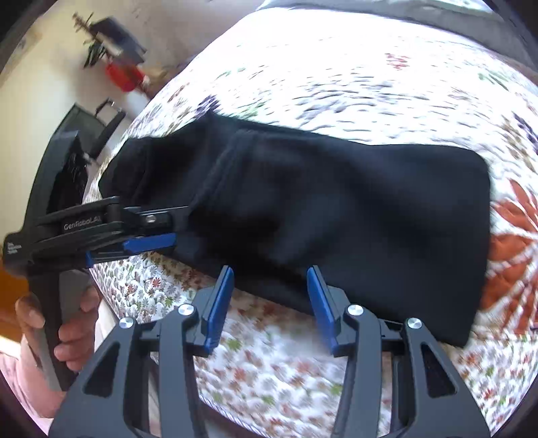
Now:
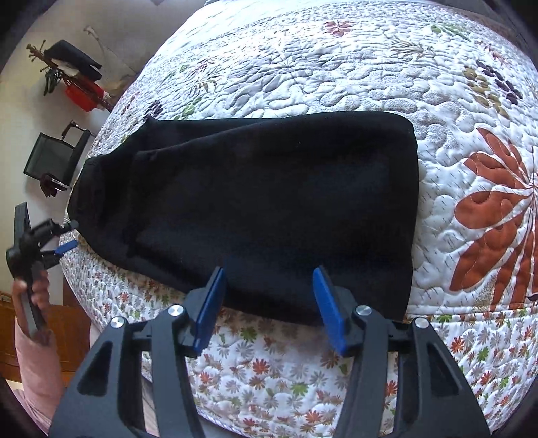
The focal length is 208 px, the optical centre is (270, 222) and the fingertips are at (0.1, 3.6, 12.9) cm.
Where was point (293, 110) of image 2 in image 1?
[360, 135]
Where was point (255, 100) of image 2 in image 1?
[323, 117]
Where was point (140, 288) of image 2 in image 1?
[177, 277]
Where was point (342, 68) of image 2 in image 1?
[402, 104]
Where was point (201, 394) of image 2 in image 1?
[229, 390]
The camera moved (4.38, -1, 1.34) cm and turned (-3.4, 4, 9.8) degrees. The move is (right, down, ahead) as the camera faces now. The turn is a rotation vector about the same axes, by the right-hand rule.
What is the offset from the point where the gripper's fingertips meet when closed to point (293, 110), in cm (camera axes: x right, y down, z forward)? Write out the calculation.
Match in image 1: (360, 135)
Lens distortion: too large to triangulate
Depth by eye ≈ 18.4 cm
Right of the camera ≈ 2.3 cm
Down from the camera ≈ -11.1 cm
From the fingertips = (right, down, depth) - fingertips = (2.3, -11.1, 18.4) - (0.1, 3.6, 12.9) = (2.2, -14.7, 5.5) cm
Would the fingertips close on that exact spot? no
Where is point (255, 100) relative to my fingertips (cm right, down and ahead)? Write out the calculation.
Match in image 1: (323, 117)
Lens distortion: too large to triangulate
Depth by eye ≈ 21.1 cm
Right of the camera ≈ -1.8 cm
Down from the camera ≈ -14.1 cm
From the fingertips = (right, down, depth) - fingertips = (-1.8, -14.1, 21.1) - (0.1, 3.6, 12.9) = (-1.9, -17.7, 8.2) cm
Would the fingertips close on that exact spot? no
